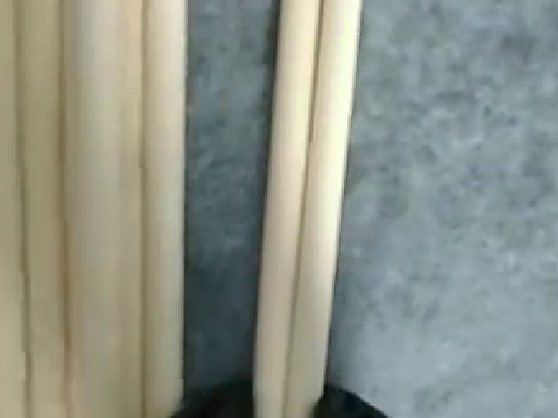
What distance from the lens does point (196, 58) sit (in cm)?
11.4

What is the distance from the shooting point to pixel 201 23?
0.11 meters

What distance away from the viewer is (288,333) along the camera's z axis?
0.383 ft

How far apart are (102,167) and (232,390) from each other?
39 mm

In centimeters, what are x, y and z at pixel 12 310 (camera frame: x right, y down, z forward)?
(-3.9, 1.5, 11.2)

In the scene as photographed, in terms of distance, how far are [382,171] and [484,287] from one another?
0.03 metres

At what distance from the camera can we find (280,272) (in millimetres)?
115

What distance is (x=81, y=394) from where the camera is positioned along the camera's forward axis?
110mm

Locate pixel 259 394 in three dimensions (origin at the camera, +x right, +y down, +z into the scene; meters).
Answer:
(-0.003, 0.029, 0.117)

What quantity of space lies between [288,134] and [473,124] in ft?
0.09

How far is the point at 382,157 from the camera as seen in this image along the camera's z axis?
0.377 ft

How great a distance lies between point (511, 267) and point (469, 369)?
0.02 meters

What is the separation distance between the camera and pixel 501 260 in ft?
0.39

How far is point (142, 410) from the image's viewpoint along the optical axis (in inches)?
4.52

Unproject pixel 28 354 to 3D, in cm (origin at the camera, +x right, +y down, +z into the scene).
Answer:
(-3.8, 2.2, 11.4)

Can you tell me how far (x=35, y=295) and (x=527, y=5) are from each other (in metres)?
0.09

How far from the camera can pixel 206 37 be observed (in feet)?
0.37
